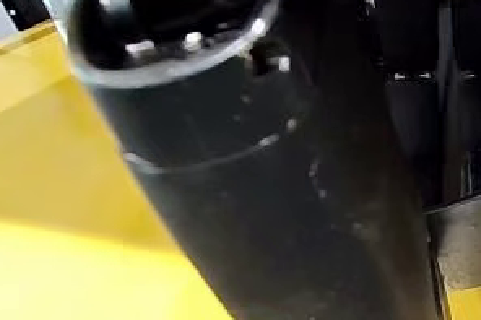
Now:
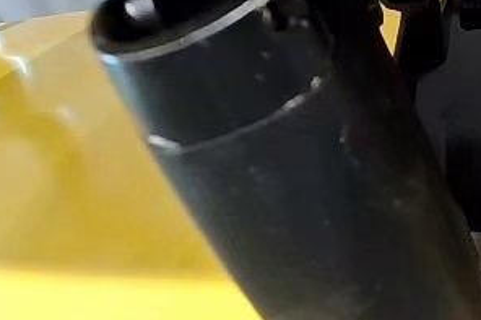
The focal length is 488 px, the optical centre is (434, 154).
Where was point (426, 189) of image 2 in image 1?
on the gripper
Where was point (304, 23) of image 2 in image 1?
on the gripper
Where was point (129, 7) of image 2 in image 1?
on the gripper
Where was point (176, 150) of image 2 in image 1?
on the gripper
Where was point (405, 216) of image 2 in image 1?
on the gripper
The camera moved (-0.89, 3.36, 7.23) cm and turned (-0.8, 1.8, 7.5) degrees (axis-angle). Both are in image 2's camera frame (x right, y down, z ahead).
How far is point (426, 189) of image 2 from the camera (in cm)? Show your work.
In image 1: it moves with the camera, so can't triangulate
Depth: about 6.7 cm
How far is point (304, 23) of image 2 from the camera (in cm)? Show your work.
In image 1: it moves with the camera, so can't triangulate
Depth: about 5.2 cm
